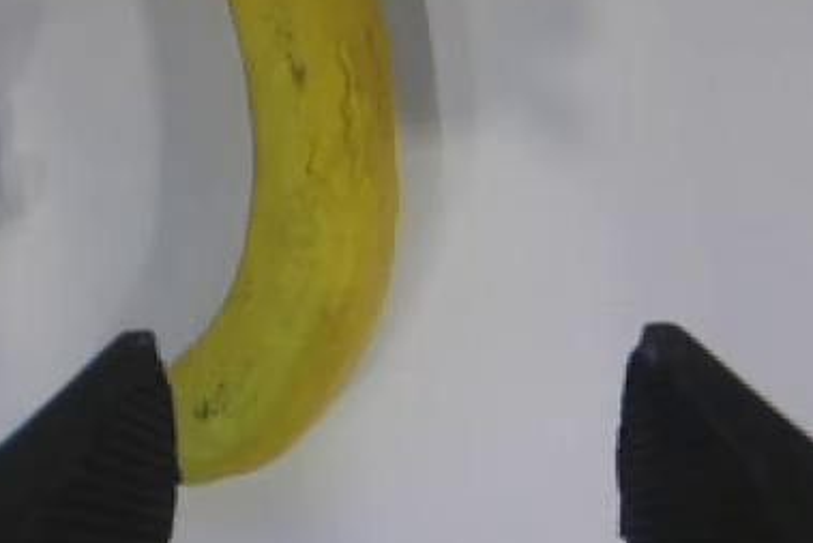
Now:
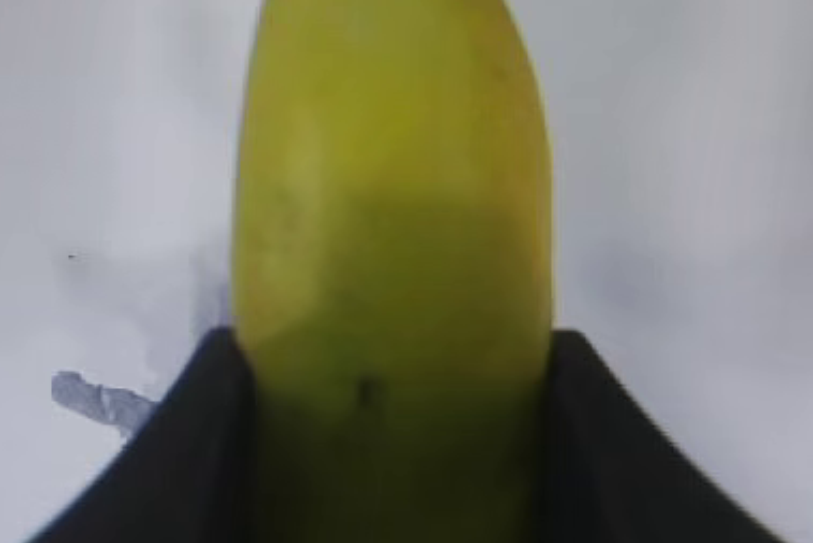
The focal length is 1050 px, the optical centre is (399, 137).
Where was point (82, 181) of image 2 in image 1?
out of view
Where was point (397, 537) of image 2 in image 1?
moved
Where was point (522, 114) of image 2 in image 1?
moved
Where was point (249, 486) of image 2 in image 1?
on the gripper
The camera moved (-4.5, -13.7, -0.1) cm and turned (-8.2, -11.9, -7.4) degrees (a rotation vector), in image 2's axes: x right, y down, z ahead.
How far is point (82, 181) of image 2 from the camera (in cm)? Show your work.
Same point in image 1: out of view, so can't triangulate
Depth by eye ≈ 31.0 cm
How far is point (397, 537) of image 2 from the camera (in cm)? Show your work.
Same point in image 1: it moved, so can't triangulate
Depth by eye ≈ 9.4 cm
